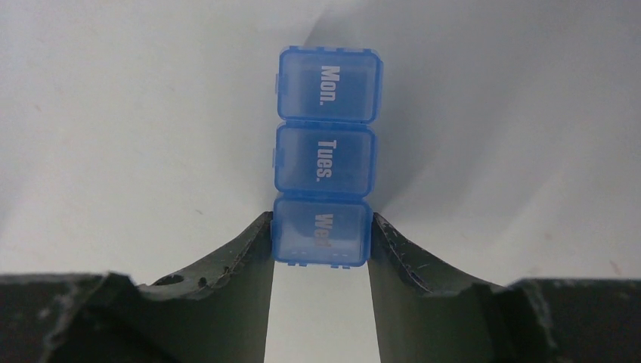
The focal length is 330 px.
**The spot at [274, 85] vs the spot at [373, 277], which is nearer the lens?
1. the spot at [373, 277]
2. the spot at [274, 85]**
1

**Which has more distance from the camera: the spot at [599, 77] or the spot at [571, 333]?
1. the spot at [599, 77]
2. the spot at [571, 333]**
1

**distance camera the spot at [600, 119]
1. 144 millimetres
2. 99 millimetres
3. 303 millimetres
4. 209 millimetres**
1

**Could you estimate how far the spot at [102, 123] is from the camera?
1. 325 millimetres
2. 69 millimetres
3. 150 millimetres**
3

